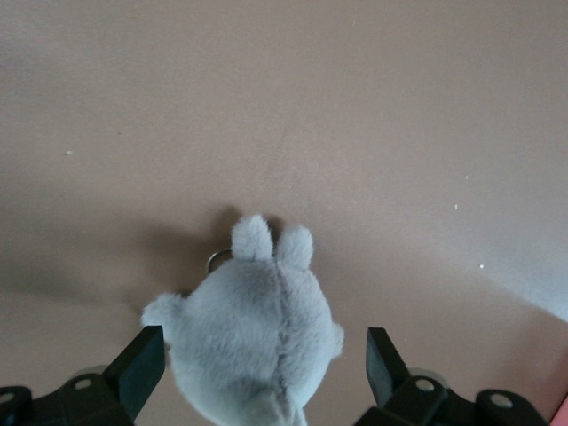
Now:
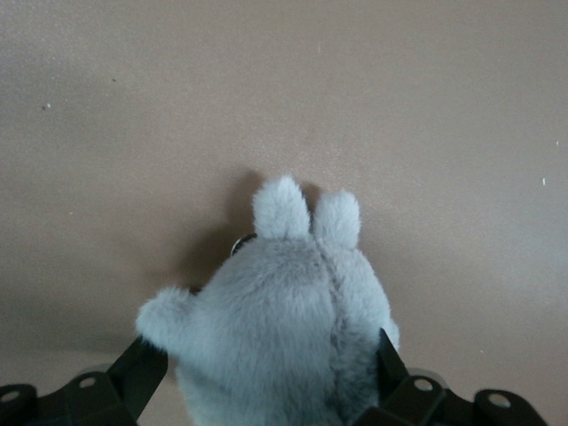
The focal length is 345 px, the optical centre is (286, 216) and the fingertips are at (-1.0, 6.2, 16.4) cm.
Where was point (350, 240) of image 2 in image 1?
[303, 263]
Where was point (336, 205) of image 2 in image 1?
[294, 237]
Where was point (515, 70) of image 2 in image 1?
[432, 122]
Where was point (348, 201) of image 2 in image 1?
[303, 234]
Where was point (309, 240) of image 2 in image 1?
[270, 262]
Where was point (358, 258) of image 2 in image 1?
[308, 277]
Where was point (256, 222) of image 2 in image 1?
[232, 247]
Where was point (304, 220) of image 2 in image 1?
[268, 247]
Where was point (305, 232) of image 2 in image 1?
[268, 256]
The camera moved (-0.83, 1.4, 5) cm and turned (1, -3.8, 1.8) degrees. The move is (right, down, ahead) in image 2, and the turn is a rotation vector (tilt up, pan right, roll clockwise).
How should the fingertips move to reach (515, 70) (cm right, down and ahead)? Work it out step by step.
In image 1: (432, 122)
Lens distortion: small
With the camera's turn undone = (432, 122) rotated by (-1, 3.8, -1.8) degrees = (456, 121)
Disparity in x = 456 − 515 = -59 px
Pixels from centre = 456 − 286 = 170 px
Depth = (focal length × move right − pixels from centre × move ahead) / disparity = (345 × (-0.83) − 170 × 5) / (-59) = (-286.35 − 850) / (-59) = -1136.35 / (-59) = 19.3 cm
Right of the camera ≈ 12.9 cm
Down from the camera ≈ -8.3 cm
Offset = (right, down, depth) − fingertips = (12.9, -8.3, 19.3) − (-1.0, 6.2, 16.4) = (13.9, -14.5, 2.9) cm
Between the fingers? no
